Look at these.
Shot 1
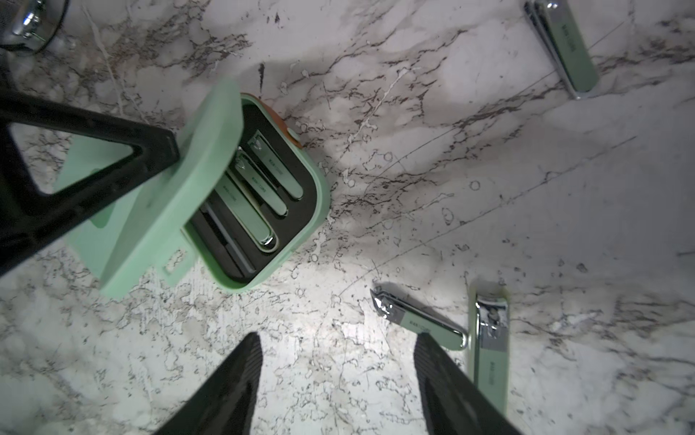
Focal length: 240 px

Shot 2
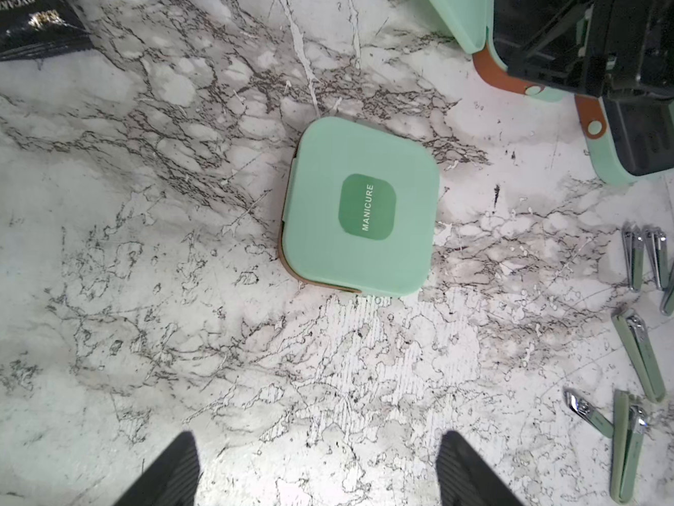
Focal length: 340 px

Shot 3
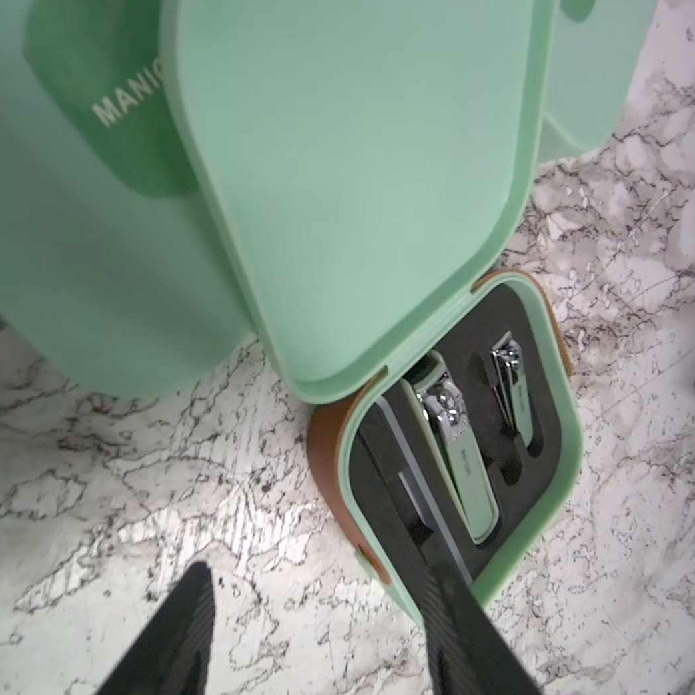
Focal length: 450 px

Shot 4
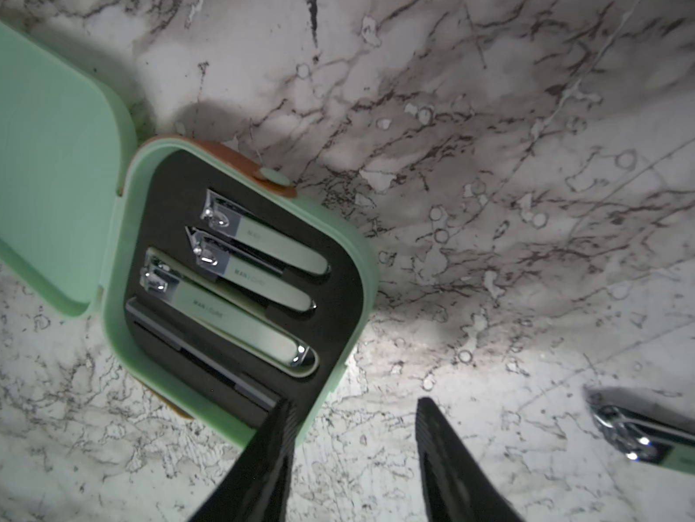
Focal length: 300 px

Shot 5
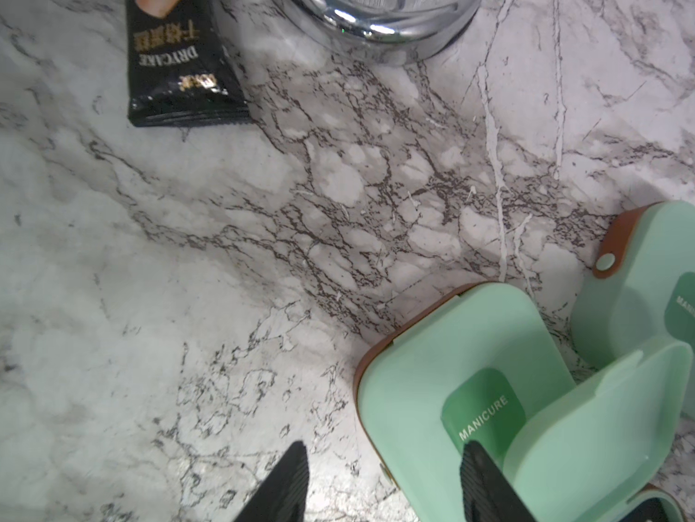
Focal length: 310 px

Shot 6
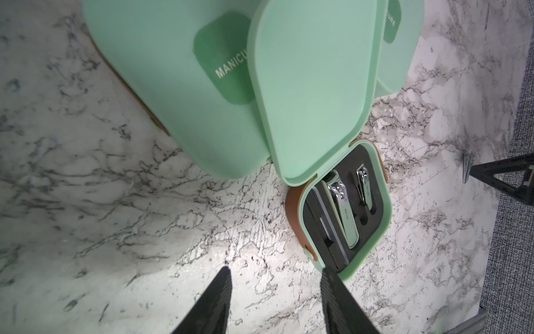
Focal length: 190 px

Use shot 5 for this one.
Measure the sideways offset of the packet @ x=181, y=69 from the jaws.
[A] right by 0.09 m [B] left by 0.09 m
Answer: B
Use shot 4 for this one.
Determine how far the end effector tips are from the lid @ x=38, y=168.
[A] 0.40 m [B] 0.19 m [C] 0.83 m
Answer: B
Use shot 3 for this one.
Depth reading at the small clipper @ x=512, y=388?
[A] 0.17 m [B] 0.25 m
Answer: A
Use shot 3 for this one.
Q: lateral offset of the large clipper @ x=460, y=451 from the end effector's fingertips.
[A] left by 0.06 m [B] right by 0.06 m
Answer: B
